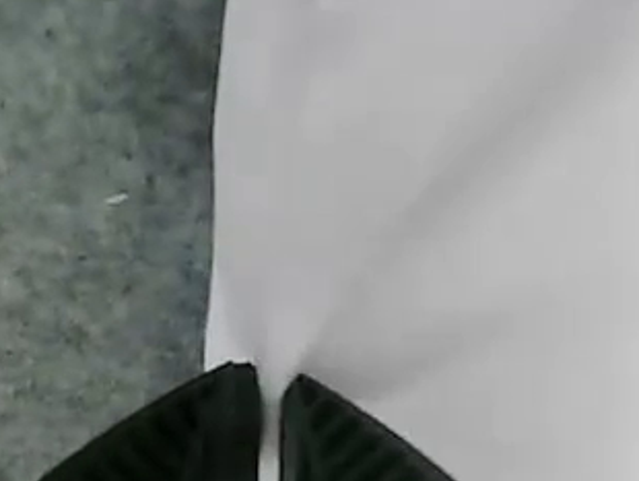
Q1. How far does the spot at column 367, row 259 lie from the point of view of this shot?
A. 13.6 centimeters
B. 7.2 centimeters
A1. A

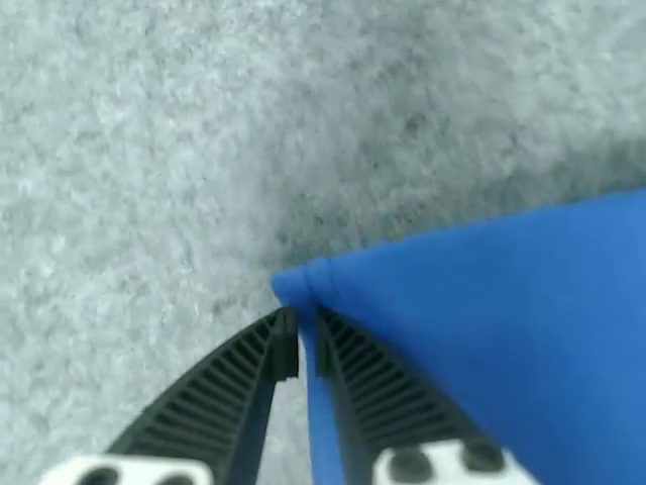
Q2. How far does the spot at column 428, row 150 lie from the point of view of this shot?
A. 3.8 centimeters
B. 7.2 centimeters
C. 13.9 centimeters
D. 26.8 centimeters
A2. C

